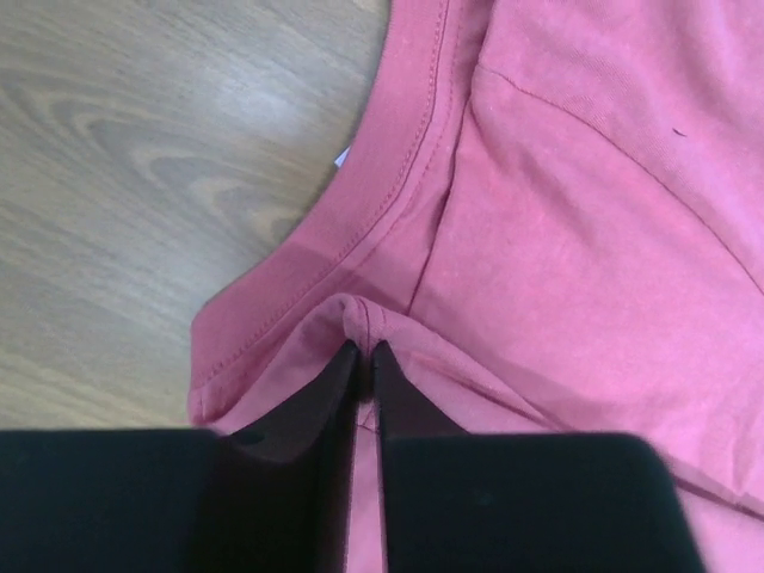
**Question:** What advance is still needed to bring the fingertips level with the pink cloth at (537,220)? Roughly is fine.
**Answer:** 2 in

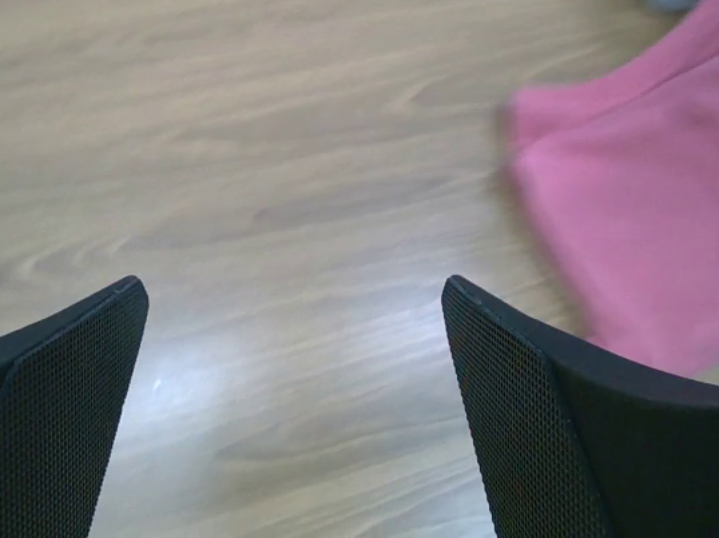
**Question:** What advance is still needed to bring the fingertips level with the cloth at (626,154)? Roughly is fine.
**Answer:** 9 in

